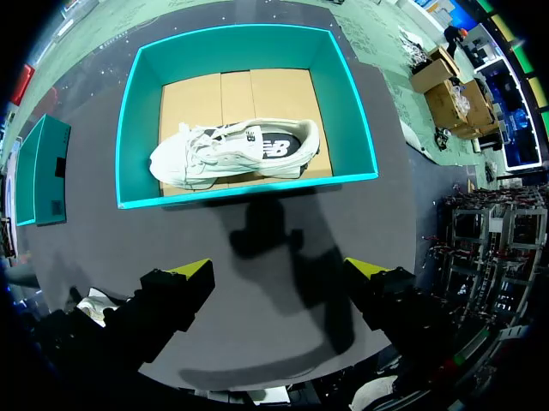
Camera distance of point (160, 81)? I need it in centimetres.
28.7 cm
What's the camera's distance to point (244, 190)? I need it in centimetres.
20.1 cm
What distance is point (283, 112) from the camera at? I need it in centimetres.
35.0 cm
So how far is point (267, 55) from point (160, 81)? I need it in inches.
9.7 in
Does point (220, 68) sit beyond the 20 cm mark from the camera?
yep
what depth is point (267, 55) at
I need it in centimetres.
29.9 cm
